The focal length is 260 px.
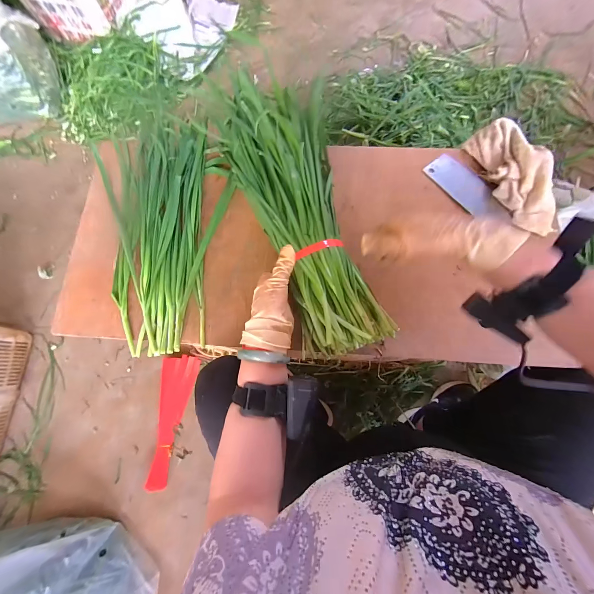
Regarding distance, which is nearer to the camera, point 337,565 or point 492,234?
point 337,565

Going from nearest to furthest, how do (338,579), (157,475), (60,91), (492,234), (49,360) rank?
(338,579)
(492,234)
(157,475)
(49,360)
(60,91)

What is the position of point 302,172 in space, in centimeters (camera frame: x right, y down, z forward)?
(0.8, -18.9, 39.1)

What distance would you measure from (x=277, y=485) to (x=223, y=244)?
37.4 centimetres

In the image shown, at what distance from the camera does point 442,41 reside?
43.54 inches

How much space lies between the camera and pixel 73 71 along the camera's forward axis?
1012mm

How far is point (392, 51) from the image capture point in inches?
43.75

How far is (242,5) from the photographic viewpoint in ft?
3.970

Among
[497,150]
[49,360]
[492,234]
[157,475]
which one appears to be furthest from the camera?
[49,360]

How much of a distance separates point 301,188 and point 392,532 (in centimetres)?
39.8

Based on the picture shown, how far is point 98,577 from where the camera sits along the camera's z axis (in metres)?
0.625

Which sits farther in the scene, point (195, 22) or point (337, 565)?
point (195, 22)

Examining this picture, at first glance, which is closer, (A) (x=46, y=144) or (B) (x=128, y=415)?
(B) (x=128, y=415)

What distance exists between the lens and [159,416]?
0.749 meters

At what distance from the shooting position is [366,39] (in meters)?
1.138

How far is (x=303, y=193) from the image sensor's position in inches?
15.16

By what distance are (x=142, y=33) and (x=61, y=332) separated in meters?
1.289

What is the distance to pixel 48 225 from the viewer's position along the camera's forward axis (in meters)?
0.954

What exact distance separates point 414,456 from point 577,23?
6.403 feet

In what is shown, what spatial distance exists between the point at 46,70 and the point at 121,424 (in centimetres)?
134.4

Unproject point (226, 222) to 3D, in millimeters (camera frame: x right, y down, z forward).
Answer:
(-129, -137, 473)

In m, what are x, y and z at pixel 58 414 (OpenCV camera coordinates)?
(-0.725, 0.358, 0.779)

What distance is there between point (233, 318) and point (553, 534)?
0.403 metres
